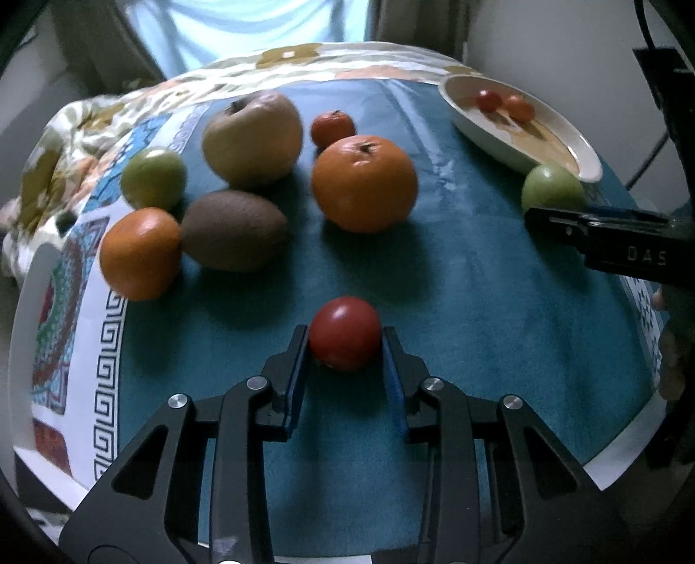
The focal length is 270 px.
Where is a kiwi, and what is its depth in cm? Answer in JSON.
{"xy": [233, 230], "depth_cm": 12.5}
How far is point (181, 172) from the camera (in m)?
0.16
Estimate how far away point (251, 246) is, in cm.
12.8
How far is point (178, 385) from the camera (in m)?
0.11
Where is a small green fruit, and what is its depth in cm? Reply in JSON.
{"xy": [153, 178], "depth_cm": 14.0}
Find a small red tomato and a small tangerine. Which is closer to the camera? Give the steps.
Small red tomato: pixel (345, 333), depth ≈ 10.4 cm
Small tangerine: pixel (332, 128), depth ≈ 18.2 cm
Depths: 10.4 < 18.2
Closer: small red tomato
